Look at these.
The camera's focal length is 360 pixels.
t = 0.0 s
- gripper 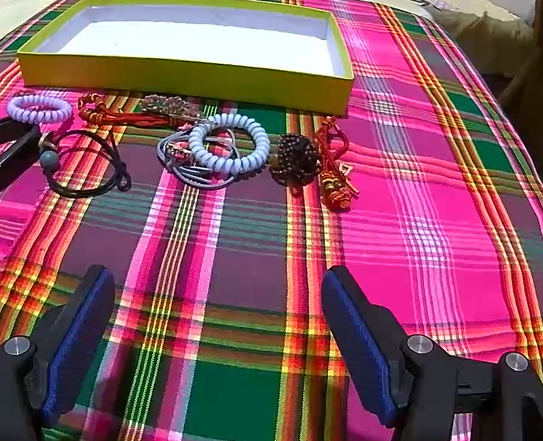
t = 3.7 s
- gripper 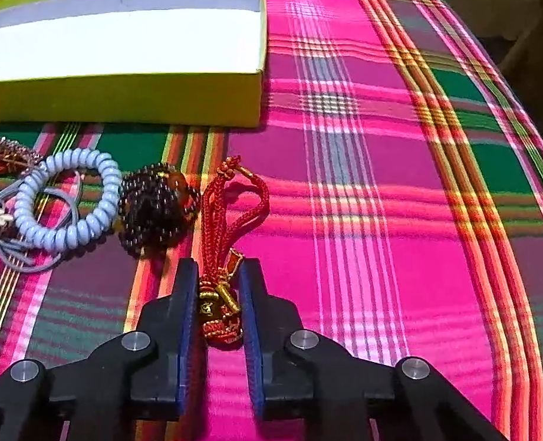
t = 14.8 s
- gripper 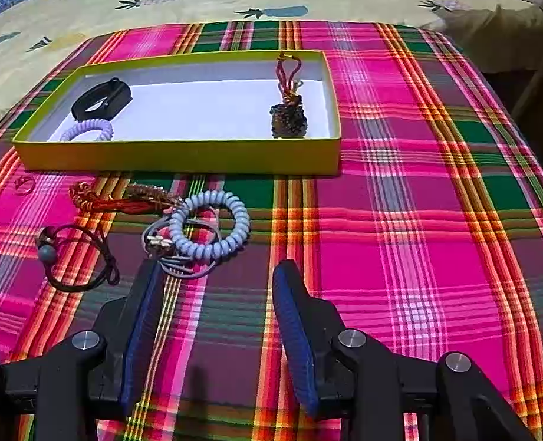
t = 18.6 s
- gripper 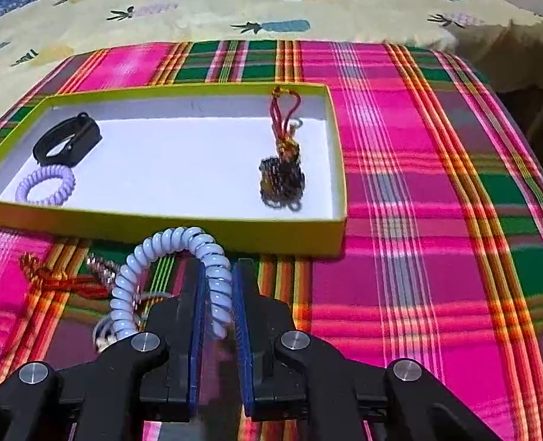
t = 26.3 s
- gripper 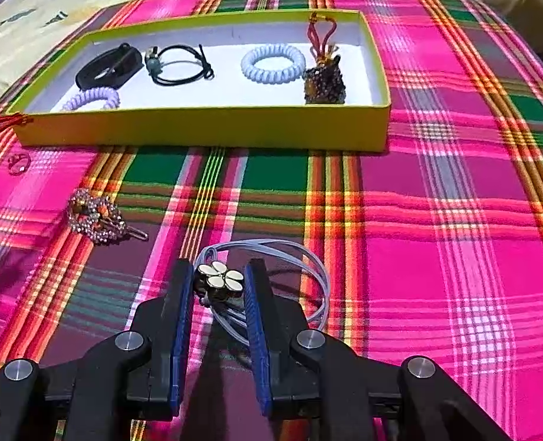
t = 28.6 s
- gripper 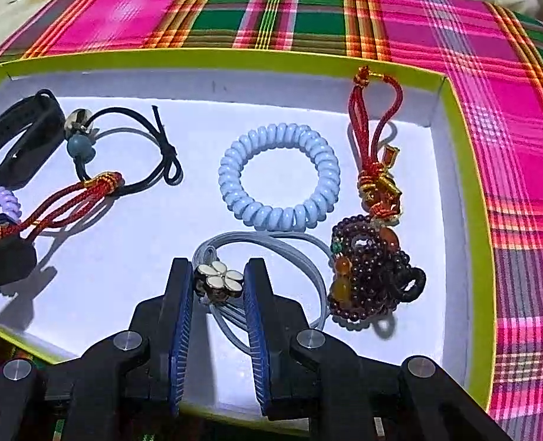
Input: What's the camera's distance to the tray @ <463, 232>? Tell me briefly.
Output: It's roughly 12.7 centimeters from the lens.
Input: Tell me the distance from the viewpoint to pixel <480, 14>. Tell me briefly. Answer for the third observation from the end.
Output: The depth is 79.1 centimeters.
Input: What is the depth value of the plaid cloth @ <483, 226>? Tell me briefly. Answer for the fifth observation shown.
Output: I'd say 17.4 centimeters.
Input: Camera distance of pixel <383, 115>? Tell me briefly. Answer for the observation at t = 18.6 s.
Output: That's 31.4 centimeters.
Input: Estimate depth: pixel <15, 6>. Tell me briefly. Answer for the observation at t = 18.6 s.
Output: Roughly 99.7 centimeters.
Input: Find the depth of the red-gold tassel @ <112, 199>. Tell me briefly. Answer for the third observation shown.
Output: The red-gold tassel @ <112, 199> sits about 25.2 centimeters away.
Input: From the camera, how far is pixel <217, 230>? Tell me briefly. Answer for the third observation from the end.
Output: About 19.8 centimeters from the camera.
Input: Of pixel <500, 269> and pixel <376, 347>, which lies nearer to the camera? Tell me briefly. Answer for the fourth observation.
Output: I'd say pixel <376, 347>.
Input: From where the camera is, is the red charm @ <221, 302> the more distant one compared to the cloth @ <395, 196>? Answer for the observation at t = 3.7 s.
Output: no
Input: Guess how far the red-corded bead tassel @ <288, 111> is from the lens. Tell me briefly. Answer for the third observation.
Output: Roughly 28.1 centimeters.
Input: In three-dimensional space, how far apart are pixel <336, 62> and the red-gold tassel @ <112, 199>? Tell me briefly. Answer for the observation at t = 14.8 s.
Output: Best guess: 29.1 centimeters.
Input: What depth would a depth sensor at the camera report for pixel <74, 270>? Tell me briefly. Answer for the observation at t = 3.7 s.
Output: I'd say 12.8 centimeters.
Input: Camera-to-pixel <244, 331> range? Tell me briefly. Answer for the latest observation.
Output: 12.8 centimeters, roughly.
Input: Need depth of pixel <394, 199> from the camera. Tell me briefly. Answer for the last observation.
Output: Depth: 14.2 centimeters.
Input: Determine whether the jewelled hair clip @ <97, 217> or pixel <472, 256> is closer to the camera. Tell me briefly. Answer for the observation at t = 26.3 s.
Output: Pixel <472, 256> is closer to the camera.
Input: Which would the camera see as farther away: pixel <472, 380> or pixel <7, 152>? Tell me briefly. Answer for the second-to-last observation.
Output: That's pixel <7, 152>.
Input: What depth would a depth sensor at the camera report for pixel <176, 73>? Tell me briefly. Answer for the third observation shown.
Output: Around 35.6 centimeters.
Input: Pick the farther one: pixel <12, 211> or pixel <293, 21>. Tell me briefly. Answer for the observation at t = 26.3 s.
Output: Pixel <293, 21> lies farther out.
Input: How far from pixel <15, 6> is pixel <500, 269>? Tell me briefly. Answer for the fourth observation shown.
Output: Around 166.3 centimeters.
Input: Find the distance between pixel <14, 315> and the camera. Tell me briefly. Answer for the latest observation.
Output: 12.6 centimeters from the camera.
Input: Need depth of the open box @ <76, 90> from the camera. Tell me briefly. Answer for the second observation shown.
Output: Somewhere near 15.2 centimeters.
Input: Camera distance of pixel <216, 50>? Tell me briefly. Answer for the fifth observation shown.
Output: The depth is 30.5 centimeters.
